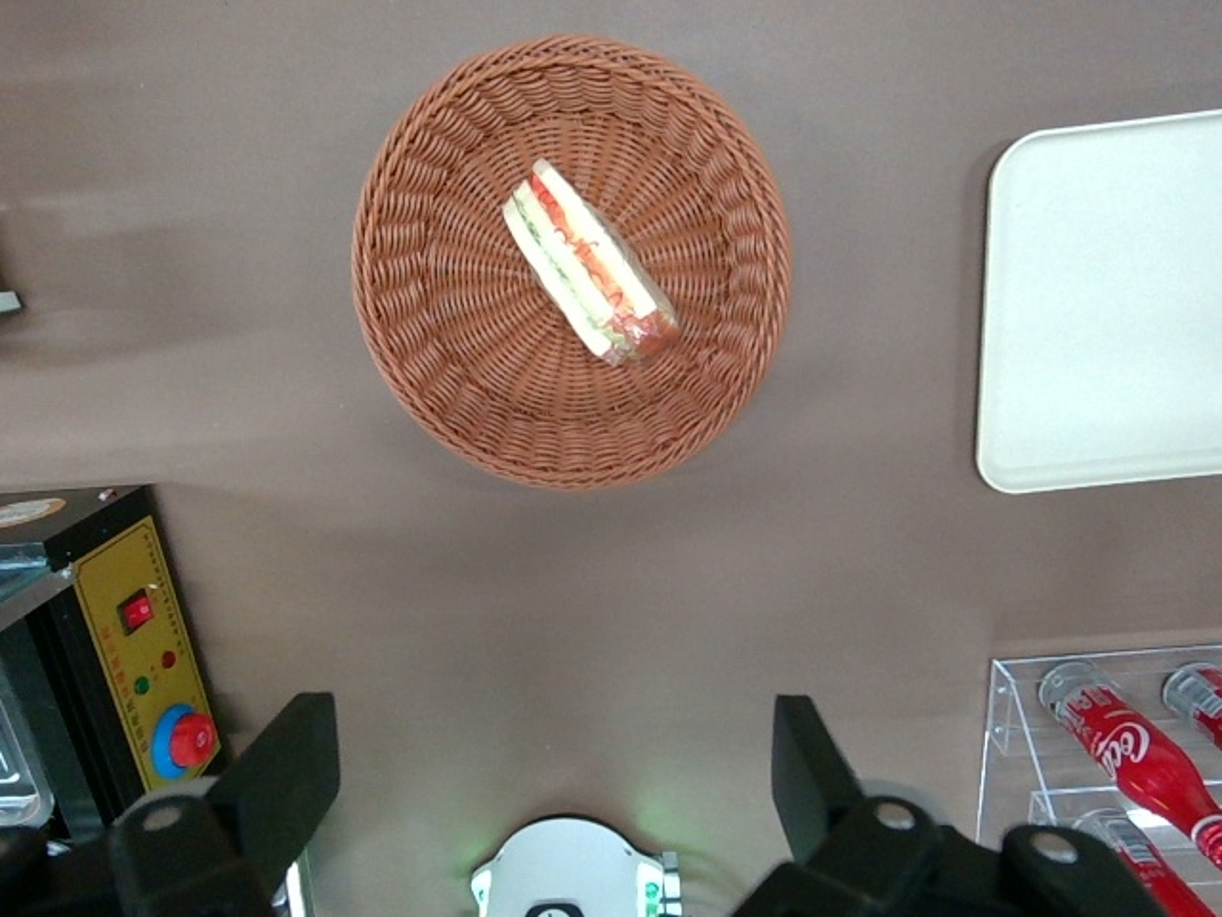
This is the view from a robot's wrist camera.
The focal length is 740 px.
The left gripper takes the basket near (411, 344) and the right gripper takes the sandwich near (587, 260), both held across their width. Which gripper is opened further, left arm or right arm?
left arm
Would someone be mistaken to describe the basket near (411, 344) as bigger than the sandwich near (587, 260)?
no
